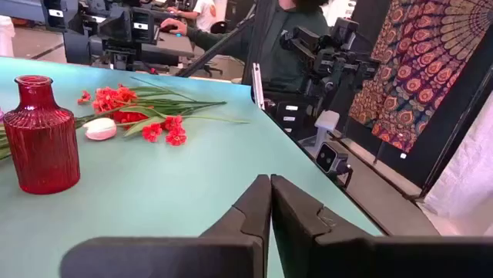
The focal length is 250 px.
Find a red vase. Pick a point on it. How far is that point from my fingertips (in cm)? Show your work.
Where the fingertips would meet: pixel (271, 185), depth ≈ 11.0 cm
Red vase: pixel (40, 123), depth ≈ 25.4 cm
Ahead = object depth - fingertip depth = 25.4 - 11.0 = 14.4 cm
Right of the fingertips ≈ -22.4 cm
Down from the fingertips ≈ -3.8 cm
Distance = √(ahead² + right² + down²) = √(14.4² + (-22.4)² + (-3.8)²) = 26.9 cm
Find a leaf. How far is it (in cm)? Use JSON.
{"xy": [155, 120], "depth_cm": 46.5}
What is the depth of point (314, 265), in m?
0.06
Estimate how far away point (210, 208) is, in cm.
31.3
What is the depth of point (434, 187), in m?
1.95
